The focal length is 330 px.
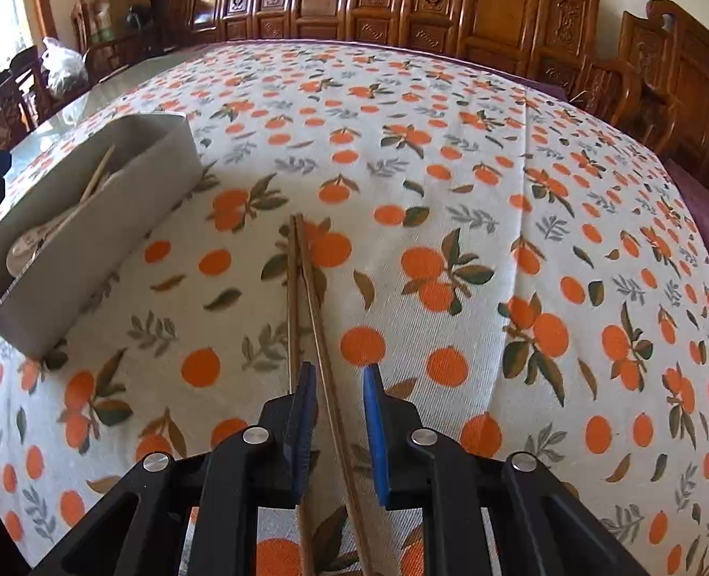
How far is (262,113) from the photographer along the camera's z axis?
12.36 inches

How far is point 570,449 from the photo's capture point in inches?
4.79

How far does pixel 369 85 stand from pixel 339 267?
0.317 m

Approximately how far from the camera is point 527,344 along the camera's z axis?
15.7 centimetres

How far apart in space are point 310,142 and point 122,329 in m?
0.215

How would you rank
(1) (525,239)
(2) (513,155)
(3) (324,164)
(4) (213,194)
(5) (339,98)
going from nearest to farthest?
1. (1) (525,239)
2. (4) (213,194)
3. (3) (324,164)
4. (2) (513,155)
5. (5) (339,98)

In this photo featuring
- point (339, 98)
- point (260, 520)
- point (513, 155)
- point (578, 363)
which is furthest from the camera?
point (339, 98)

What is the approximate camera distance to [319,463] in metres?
0.122

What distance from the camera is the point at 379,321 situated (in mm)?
164

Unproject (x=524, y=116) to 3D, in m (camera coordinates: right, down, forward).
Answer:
(0.230, -0.229, 0.350)

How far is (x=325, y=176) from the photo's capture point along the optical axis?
0.777ft

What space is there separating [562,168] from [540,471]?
0.319 meters

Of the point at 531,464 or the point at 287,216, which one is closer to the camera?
the point at 531,464

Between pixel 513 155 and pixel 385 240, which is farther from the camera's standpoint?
pixel 513 155

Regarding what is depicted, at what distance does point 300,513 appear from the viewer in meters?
0.108

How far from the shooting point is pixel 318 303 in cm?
17.0

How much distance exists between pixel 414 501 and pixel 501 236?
18.5cm

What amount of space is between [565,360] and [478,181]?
6.15 inches

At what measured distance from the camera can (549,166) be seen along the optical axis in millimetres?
271

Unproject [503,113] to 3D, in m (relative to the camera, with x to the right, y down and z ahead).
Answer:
(0.194, -0.225, 0.345)

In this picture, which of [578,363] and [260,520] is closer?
[260,520]

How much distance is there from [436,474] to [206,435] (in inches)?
4.24

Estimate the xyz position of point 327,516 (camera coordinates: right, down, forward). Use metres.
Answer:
(-0.010, 0.092, 0.108)
